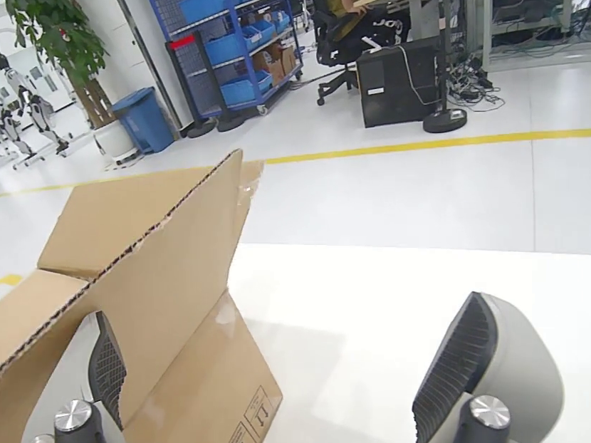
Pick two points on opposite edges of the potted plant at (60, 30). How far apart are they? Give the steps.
Actual size ≈ 55.3 cm
Edge pixels: (34, 49), (85, 14)
Size in pixels = √((85 − 34)² + (49 − 14)²) = 62 px
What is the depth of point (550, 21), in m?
2.529
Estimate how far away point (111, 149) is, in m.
3.660
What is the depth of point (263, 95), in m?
3.355
